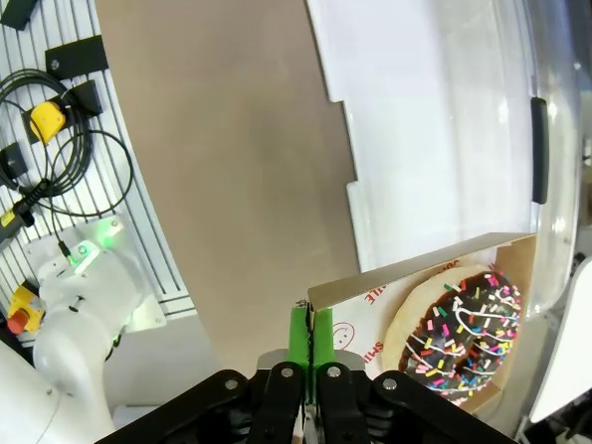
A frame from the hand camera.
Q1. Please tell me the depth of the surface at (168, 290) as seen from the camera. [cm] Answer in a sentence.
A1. Along the camera's viewing axis, the surface at (168, 290) is 63.6 centimetres out.

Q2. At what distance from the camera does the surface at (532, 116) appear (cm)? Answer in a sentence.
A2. From the viewpoint of this photo, the surface at (532, 116) is 24.4 centimetres away.

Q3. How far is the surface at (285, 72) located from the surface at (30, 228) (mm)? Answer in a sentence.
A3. Between the surface at (285, 72) and the surface at (30, 228), the distance is 552 millimetres.

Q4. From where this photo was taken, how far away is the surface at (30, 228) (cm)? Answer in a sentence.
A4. The depth of the surface at (30, 228) is 55.8 centimetres.

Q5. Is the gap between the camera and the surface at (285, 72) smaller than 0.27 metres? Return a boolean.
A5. False

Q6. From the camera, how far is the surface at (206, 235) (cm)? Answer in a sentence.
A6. The surface at (206, 235) sits 45.4 centimetres from the camera.

